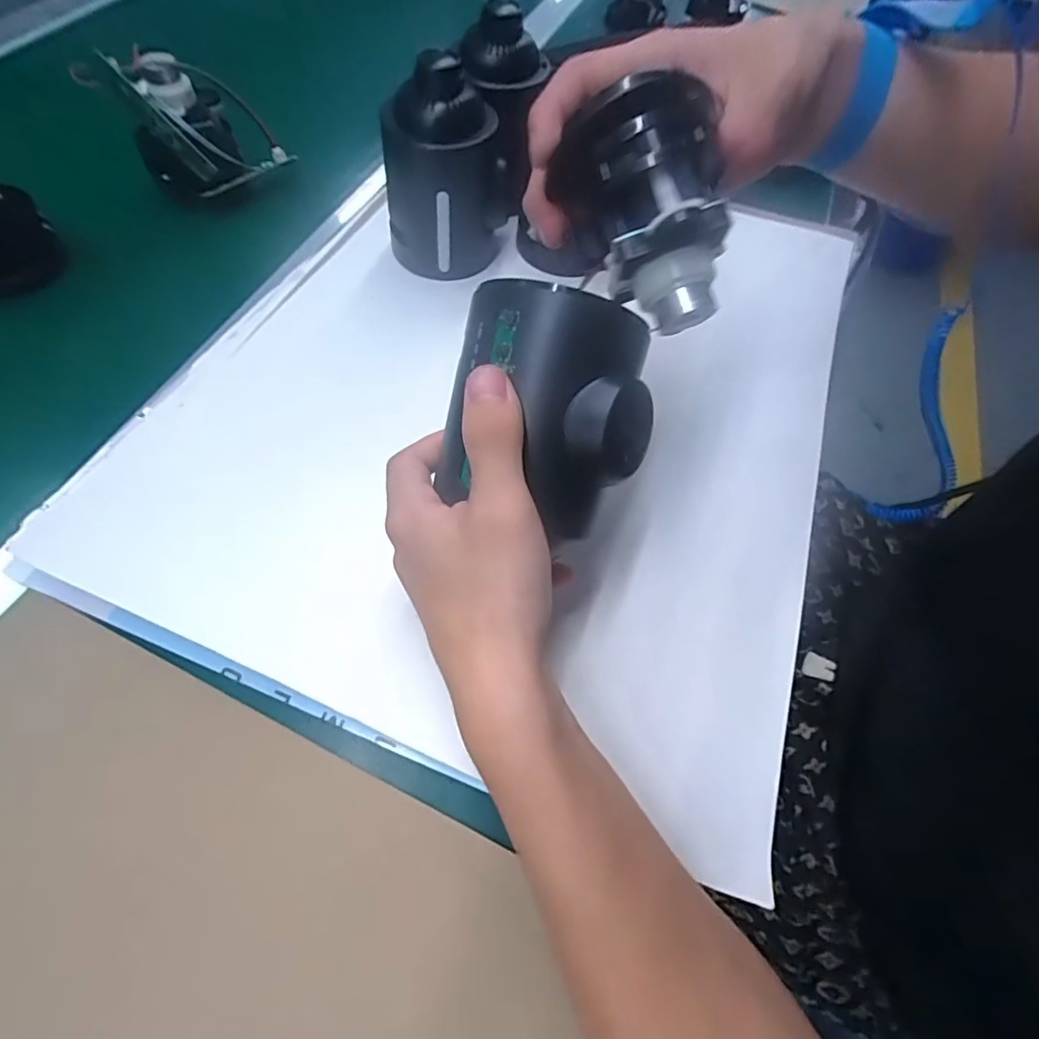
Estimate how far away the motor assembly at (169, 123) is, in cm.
39.0
